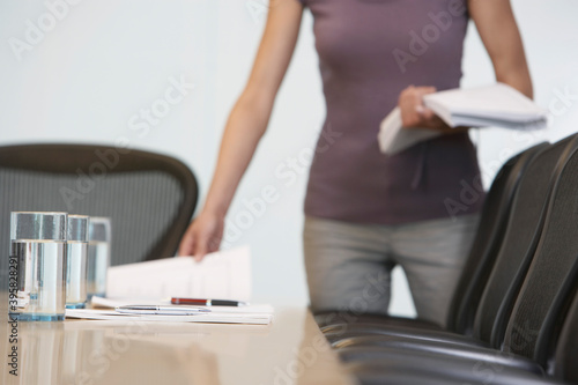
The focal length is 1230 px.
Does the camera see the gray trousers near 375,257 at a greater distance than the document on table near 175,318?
Yes.
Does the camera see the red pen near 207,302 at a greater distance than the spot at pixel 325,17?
No.
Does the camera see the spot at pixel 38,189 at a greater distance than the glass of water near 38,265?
Yes.
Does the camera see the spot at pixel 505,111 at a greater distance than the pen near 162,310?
Yes.
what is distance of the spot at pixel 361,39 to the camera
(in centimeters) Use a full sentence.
In this image, the depth of the spot at pixel 361,39 is roughly 251.0 cm.
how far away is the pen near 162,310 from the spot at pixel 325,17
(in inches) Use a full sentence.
The direct distance between the spot at pixel 325,17 and the pen near 162,310 works out to 41.7 in.
